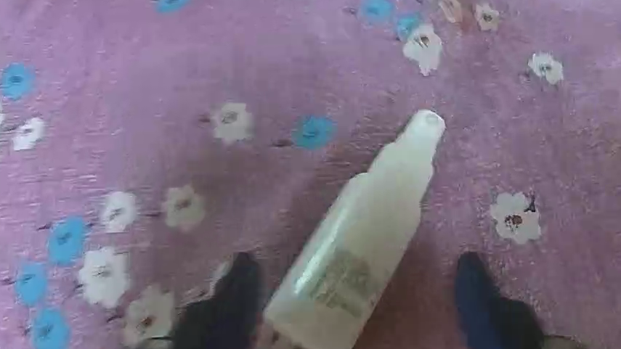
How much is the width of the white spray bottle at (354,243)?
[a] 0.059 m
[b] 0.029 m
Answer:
b
